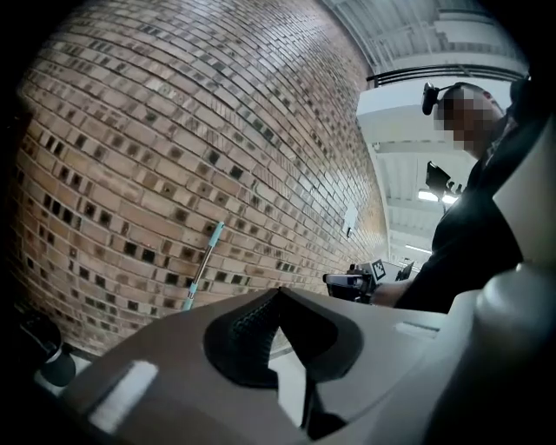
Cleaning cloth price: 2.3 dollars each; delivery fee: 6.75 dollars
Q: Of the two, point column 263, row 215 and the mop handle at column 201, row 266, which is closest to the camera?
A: The mop handle at column 201, row 266.
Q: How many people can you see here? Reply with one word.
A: One
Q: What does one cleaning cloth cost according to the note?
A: 2.3 dollars each
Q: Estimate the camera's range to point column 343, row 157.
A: 97.3 centimeters.
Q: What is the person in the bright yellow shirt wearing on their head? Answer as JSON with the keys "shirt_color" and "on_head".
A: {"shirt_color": "dark, not bright yellow", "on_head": "a dark device on a head strap"}
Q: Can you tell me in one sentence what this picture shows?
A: A wide-angle, tilted view from a gripper over a pale table shows a patterned brick wall and a person in dark clothing with a device strapped to their head, holding some dark equipment.
